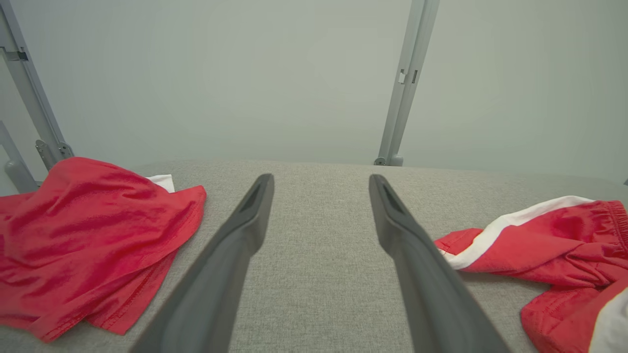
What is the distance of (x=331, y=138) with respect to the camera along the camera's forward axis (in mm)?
713

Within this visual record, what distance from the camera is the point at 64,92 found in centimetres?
61.7

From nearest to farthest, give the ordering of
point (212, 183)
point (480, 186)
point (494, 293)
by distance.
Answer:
1. point (494, 293)
2. point (212, 183)
3. point (480, 186)

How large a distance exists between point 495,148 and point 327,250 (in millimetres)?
770

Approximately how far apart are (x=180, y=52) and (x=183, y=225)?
1.688ft

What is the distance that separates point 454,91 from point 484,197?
41.7cm

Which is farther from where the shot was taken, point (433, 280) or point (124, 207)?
point (124, 207)

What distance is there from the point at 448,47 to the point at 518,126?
351 millimetres

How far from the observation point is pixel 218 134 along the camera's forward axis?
2.281 ft

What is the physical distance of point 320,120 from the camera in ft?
2.25

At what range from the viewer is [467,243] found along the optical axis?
0.25 m

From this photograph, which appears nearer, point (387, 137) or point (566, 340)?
point (566, 340)

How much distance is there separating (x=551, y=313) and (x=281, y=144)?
0.64 meters

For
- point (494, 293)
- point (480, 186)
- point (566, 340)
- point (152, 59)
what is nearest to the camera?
point (566, 340)

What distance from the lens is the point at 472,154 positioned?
76.4 cm

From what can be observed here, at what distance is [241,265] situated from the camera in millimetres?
72

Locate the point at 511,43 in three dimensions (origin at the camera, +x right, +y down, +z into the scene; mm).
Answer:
(516, -328, 601)

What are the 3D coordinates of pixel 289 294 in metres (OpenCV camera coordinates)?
(-0.021, 0.113, 0.213)

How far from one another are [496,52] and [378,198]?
30.05 inches

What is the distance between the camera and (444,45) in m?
0.61

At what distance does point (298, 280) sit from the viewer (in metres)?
0.23

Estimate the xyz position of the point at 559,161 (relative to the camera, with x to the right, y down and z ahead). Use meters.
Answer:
(0.835, -0.026, 0.778)

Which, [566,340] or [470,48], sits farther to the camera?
[470,48]
